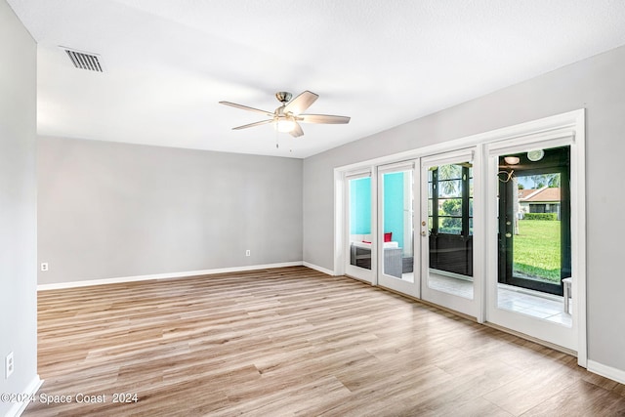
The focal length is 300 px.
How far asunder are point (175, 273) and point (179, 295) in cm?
145

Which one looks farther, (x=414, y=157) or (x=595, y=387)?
(x=414, y=157)

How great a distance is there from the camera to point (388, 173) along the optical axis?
16.5 feet

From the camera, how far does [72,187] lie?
5.30 meters

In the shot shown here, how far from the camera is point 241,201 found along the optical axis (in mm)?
6707

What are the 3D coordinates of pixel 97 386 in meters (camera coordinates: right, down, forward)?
(-1.63, 1.35, 2.29)

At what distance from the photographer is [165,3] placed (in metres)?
1.85

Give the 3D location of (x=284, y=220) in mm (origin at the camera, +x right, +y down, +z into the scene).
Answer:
(-658, 277, 7148)

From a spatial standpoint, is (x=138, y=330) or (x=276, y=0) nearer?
(x=276, y=0)

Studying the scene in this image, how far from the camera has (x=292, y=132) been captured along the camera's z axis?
144 inches

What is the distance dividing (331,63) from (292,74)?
15.6 inches

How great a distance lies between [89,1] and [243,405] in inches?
109

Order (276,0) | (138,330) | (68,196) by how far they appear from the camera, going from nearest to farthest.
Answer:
(276,0)
(138,330)
(68,196)

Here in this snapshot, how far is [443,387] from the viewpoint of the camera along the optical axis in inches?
89.3

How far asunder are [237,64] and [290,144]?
313 cm

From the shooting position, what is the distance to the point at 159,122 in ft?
14.4

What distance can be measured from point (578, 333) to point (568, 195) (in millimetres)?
1234

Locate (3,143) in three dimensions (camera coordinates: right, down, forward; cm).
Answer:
(-184, -39, 180)

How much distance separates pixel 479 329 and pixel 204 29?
12.7ft

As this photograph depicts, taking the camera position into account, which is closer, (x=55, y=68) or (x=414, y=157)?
(x=55, y=68)

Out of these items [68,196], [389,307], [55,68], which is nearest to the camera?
[55,68]

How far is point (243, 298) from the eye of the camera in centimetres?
459

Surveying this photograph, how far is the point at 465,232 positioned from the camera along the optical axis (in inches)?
157
